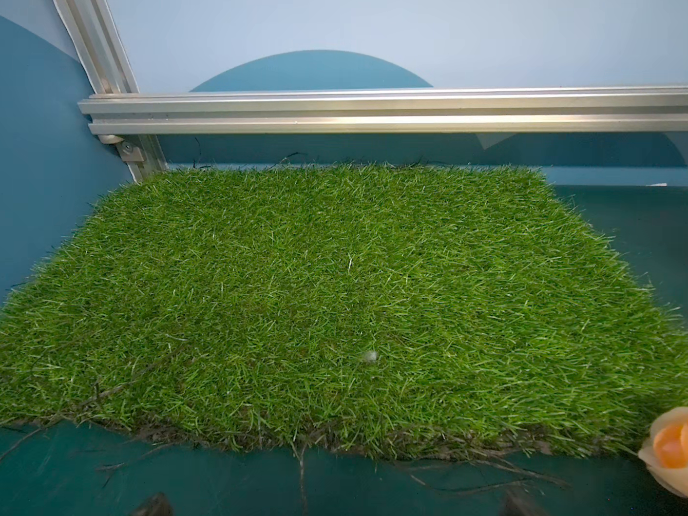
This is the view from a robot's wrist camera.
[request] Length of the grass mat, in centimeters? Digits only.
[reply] 48.1
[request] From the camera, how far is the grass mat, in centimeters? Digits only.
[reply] 23.2
